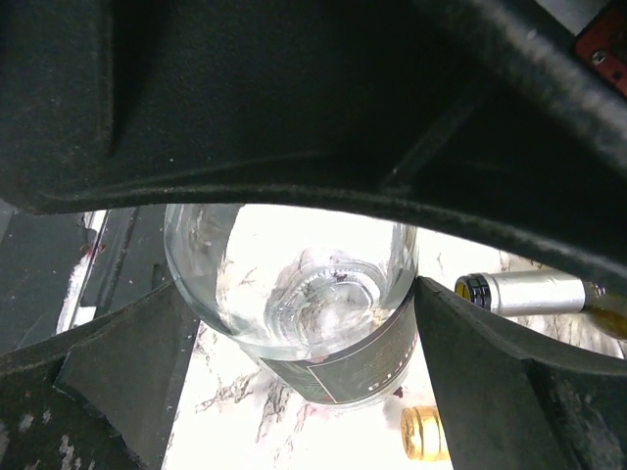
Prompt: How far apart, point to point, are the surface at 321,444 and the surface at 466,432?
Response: Roughly 175 mm in a straight line.

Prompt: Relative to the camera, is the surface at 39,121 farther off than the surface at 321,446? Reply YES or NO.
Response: NO

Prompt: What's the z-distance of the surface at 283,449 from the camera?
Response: Close to 244 mm.

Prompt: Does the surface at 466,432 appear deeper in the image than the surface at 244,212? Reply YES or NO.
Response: NO

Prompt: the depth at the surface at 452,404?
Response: Roughly 107 mm.

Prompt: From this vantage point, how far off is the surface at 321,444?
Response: It's about 246 mm away.

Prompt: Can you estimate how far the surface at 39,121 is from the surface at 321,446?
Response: Roughly 245 mm.

